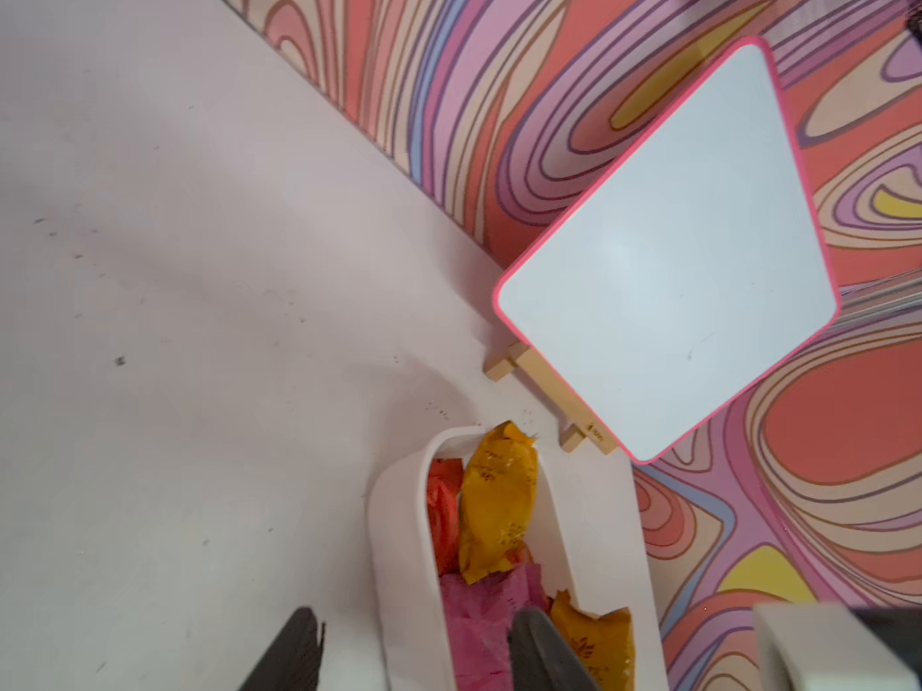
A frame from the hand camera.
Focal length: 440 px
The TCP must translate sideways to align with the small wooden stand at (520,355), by 10.2 centimeters right.
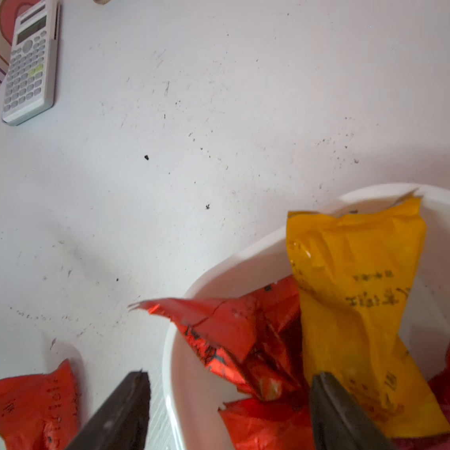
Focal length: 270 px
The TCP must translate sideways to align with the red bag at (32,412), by 15.6 centimeters left.
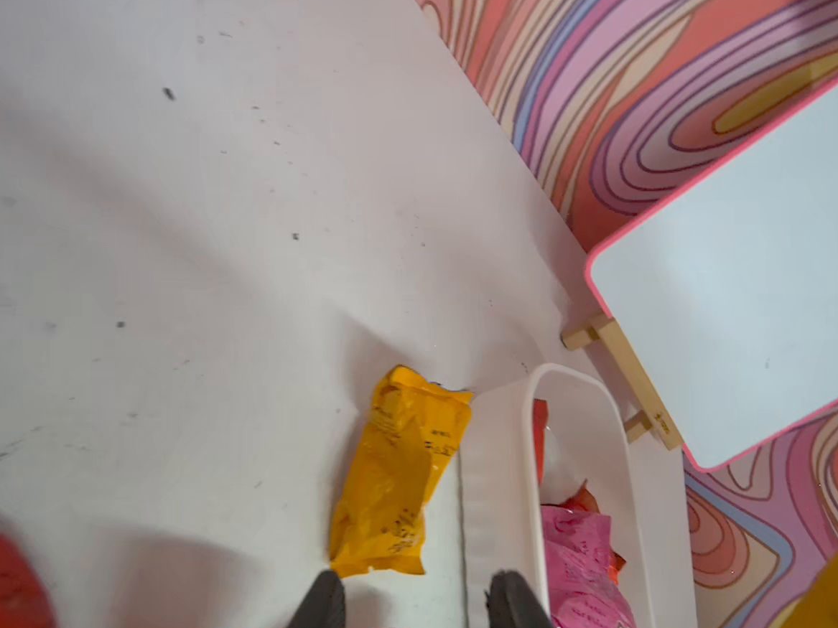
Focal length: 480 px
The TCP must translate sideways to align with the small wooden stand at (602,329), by 18.3 centimeters right.
